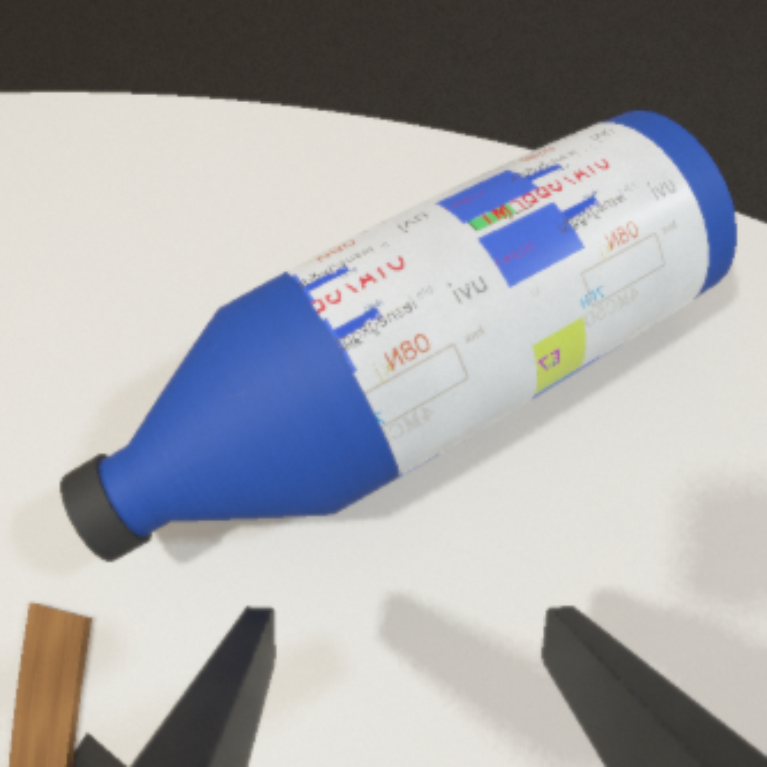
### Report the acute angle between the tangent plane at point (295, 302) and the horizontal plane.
16°

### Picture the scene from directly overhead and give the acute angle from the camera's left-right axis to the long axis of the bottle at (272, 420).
30°

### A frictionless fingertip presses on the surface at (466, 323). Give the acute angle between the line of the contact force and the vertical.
30°

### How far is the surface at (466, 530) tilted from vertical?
90°

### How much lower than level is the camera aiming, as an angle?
67°

